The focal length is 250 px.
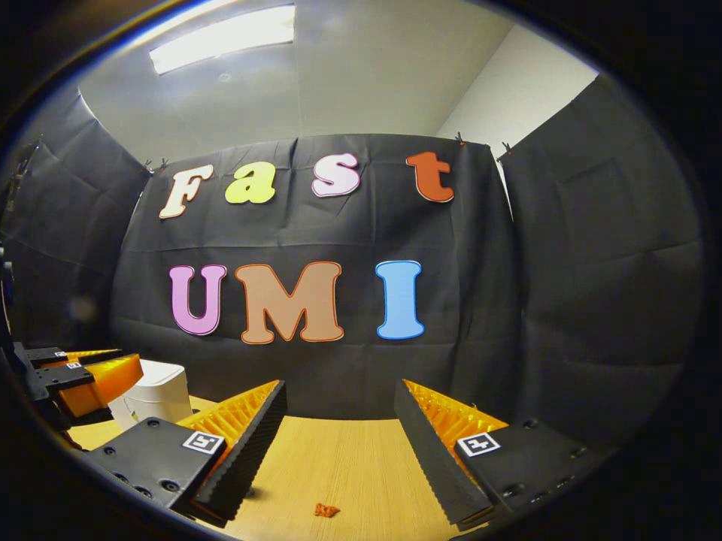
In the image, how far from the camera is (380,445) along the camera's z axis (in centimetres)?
55.5

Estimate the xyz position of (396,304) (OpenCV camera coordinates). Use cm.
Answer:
(12.1, 12.6, 81.3)

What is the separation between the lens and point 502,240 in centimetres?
90.7

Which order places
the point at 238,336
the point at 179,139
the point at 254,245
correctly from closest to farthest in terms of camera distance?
the point at 238,336
the point at 254,245
the point at 179,139

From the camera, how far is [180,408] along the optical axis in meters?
0.350

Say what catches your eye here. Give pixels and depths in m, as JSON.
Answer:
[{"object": "bin", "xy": [153, 402], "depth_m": 0.279}]

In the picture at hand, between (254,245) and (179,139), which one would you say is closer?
(254,245)

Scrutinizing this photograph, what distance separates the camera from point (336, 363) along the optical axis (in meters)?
0.761

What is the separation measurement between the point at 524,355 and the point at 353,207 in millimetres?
947

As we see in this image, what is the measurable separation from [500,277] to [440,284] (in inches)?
10.55

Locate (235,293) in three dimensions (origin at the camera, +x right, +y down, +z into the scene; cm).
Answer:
(-43.7, 8.2, 77.9)

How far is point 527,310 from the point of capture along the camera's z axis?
32.32 inches

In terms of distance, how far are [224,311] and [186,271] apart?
26.0cm

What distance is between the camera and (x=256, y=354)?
0.746 meters

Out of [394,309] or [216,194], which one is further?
[216,194]

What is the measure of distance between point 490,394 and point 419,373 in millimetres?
343

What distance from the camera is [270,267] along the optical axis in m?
0.805

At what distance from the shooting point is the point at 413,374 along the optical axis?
759 mm
